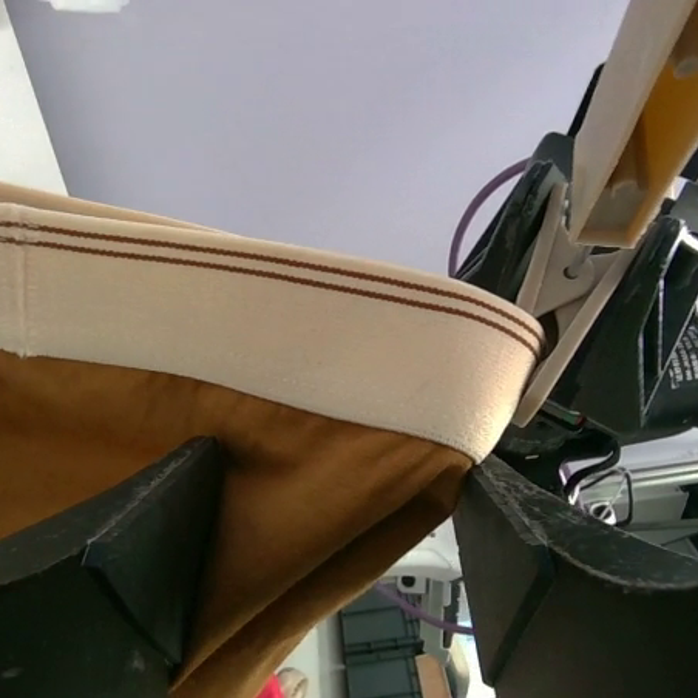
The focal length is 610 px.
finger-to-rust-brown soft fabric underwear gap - 3 inches
